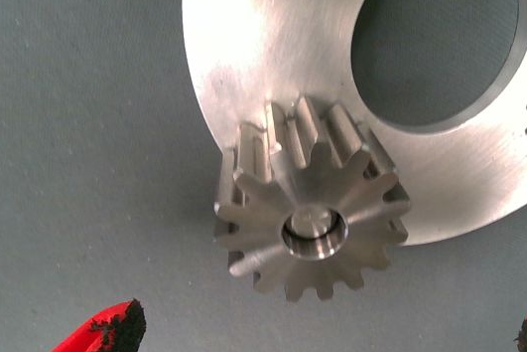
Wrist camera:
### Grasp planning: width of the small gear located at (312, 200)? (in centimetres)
4.6 cm.

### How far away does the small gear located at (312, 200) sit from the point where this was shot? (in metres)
0.091 m.

